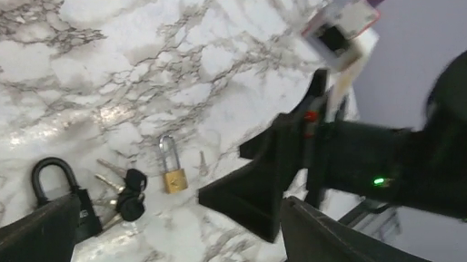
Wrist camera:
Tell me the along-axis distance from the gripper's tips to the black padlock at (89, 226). around 9cm
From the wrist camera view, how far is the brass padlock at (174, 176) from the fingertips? around 29cm
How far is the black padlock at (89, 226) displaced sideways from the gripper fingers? 10cm to the left
